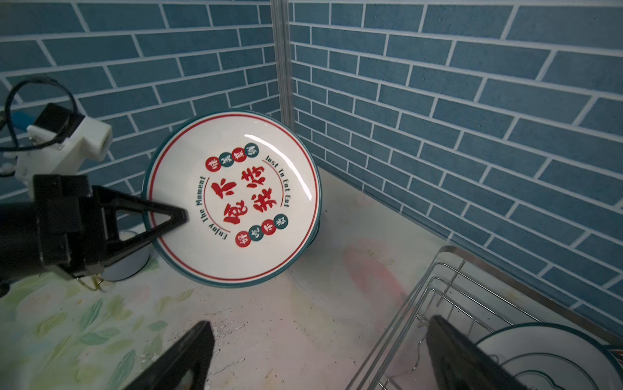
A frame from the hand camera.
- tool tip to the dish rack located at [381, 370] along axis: 120 millimetres
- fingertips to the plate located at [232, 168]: 98 millimetres to the left; 5 millimetres up; 191 millimetres forward
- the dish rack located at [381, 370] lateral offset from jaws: 96 millimetres to the right
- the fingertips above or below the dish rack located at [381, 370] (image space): Above
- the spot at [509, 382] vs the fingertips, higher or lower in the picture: Lower
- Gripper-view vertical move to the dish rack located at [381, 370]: Down
